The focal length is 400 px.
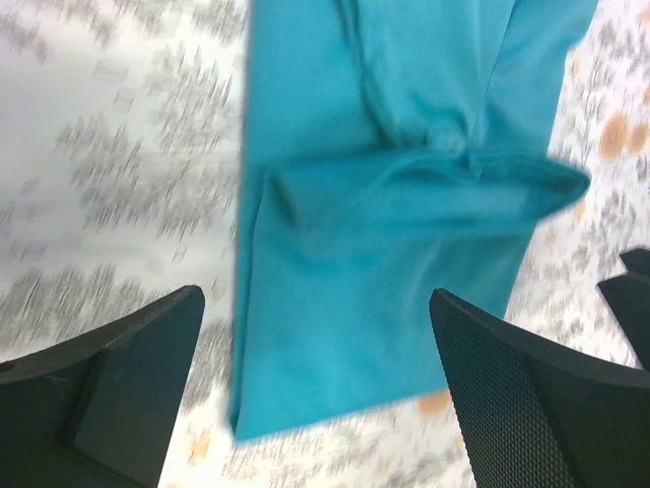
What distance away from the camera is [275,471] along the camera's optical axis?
10.71 inches

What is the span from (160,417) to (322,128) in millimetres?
149

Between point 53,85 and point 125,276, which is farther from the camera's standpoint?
point 125,276

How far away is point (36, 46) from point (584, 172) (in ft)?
0.93

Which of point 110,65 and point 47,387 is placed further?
point 110,65

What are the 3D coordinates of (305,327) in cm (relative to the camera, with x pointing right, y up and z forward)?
(-0.7, -4.4, 22.1)

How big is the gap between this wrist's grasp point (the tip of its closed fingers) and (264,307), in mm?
66

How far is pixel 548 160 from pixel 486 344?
18.3 centimetres

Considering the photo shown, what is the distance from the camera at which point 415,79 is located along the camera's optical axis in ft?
0.68

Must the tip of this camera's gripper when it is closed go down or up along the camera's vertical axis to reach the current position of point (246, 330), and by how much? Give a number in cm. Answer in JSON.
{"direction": "down", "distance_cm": 2.6}

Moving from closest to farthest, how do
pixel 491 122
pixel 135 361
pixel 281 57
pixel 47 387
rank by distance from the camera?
pixel 47 387, pixel 135 361, pixel 281 57, pixel 491 122

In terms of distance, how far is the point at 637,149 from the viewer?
0.36m

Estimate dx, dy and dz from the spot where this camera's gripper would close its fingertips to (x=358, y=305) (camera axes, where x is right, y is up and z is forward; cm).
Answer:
(2.5, -1.6, 8.4)

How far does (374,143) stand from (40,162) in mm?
153

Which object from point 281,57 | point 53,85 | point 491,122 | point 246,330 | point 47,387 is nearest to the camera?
point 47,387

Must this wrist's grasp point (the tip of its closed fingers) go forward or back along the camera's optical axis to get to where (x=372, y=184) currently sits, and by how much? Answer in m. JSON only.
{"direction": "forward", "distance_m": 0.033}

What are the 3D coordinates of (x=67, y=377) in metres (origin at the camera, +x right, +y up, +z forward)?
(-0.045, -0.023, 0.071)

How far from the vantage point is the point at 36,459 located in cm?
6.5

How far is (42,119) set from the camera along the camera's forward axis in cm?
15.3

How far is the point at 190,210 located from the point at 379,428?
227 millimetres

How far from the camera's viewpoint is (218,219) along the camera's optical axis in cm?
19.8

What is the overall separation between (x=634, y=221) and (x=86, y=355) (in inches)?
19.26

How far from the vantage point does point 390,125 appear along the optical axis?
0.21 meters

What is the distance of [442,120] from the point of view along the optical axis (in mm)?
218

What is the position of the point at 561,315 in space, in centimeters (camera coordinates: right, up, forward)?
(24.1, -6.7, 38.9)

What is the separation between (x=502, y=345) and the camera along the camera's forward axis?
9.1 cm

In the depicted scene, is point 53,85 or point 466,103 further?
point 466,103
